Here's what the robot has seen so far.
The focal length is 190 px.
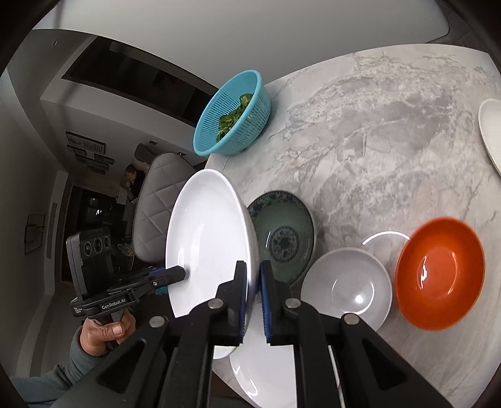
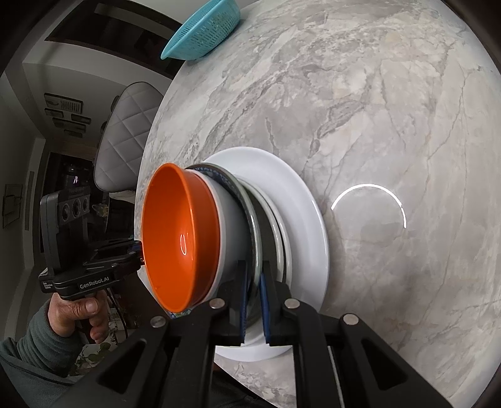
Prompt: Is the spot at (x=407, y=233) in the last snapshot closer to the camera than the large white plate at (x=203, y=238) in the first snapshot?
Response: Yep.

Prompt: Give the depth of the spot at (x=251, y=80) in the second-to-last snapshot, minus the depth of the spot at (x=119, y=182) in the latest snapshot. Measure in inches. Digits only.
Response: -7

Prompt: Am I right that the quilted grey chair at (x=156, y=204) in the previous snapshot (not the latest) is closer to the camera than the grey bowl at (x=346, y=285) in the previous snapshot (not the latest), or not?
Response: Nope.

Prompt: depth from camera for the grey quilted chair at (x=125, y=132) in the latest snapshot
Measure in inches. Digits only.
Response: 23

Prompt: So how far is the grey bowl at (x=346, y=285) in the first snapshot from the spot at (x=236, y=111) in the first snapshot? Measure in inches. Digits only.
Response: 20

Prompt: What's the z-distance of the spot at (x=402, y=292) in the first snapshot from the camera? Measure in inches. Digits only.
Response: 6

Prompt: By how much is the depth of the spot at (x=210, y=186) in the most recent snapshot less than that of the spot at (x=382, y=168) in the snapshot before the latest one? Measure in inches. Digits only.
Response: 4

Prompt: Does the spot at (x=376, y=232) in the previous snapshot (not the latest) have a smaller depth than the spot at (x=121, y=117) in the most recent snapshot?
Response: Yep.

